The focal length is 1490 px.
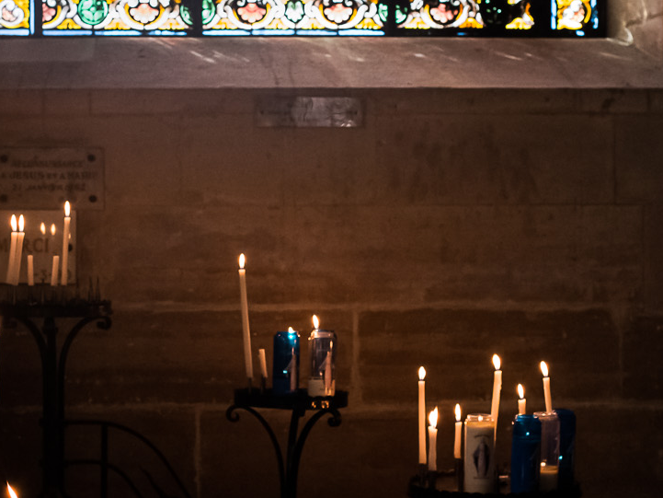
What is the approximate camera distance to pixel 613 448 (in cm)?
526

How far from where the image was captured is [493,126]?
526 centimetres

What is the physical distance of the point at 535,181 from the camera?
17.3 ft

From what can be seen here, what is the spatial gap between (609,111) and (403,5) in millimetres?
1018

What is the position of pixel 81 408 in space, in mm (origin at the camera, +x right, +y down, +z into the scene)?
(-868, 552, 5132)

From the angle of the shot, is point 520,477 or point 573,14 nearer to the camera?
point 520,477

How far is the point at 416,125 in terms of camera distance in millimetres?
5236

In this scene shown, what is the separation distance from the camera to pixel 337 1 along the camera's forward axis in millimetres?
5805

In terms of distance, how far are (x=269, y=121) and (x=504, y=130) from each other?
83cm

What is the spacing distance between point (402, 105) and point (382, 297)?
0.68 m

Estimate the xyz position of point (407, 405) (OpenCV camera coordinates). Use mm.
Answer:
(266, 548, 5233)

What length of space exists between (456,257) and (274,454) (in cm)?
94

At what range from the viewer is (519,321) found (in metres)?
5.26

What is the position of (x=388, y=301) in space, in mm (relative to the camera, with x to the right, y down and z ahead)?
(198, 184, 5225)

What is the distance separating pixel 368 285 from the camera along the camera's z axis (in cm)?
522

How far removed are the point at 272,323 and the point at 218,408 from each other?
349 millimetres

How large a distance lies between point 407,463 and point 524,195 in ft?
3.36

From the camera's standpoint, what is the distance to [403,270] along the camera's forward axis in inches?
206

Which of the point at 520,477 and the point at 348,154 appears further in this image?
the point at 348,154

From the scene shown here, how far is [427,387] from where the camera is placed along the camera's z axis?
5.22 m
